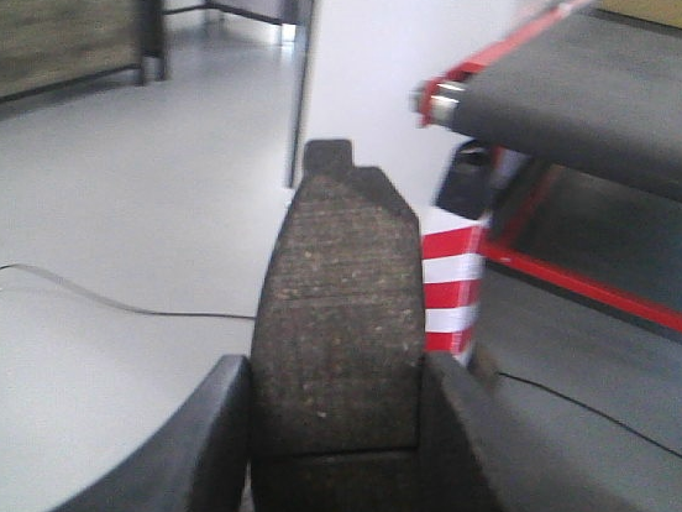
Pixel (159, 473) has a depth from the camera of 0.08 meters.
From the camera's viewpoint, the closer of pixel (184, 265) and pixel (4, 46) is pixel (184, 265).
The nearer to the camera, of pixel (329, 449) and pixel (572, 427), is pixel (329, 449).
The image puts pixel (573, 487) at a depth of 0.07 meters.
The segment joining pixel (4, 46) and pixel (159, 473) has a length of 2.82 meters.
